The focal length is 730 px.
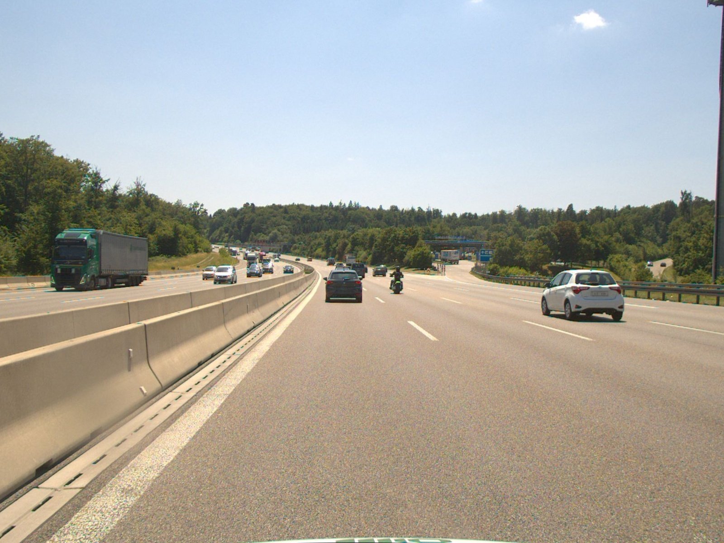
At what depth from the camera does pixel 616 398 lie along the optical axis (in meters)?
9.14

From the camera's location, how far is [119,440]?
6745mm

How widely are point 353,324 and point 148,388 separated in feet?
44.0

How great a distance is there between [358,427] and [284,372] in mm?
4228

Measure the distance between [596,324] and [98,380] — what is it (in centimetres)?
1715

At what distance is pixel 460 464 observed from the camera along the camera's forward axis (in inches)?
232

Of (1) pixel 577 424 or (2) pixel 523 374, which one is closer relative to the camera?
(1) pixel 577 424

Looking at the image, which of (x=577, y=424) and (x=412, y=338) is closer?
(x=577, y=424)

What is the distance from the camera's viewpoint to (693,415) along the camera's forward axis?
315 inches

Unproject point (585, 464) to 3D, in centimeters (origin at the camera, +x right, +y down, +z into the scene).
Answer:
(182, 150, 597)

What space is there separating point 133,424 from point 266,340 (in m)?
9.18

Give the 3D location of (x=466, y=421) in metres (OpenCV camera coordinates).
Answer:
(1.10, 1.50, 7.69)

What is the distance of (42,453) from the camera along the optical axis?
17.8 ft

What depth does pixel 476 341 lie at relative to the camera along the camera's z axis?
649 inches

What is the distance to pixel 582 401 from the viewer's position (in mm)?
8934

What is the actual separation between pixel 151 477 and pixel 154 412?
8.91ft

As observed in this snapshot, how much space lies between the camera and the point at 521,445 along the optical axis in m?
6.59

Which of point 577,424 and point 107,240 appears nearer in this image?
point 577,424

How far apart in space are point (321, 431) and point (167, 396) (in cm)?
272

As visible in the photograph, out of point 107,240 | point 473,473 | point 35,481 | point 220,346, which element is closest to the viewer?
point 35,481

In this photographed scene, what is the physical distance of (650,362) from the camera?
42.0 feet

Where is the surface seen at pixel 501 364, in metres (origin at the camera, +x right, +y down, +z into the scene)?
(2.36, 1.51, 12.39)

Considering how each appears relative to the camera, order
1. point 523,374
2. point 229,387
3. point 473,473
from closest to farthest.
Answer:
point 473,473 < point 229,387 < point 523,374
